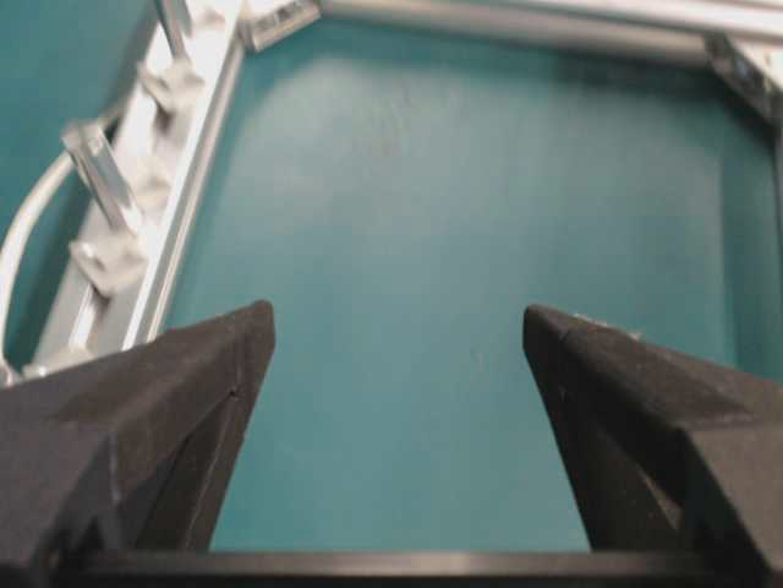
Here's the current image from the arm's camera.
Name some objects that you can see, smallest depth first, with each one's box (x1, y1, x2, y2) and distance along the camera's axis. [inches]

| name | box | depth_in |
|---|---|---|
| metal rod | [62, 123, 142, 234] | 8.9 |
| silver aluminum frame | [24, 0, 783, 376] | 12.9 |
| metal rod | [322, 0, 710, 67] | 13.4 |

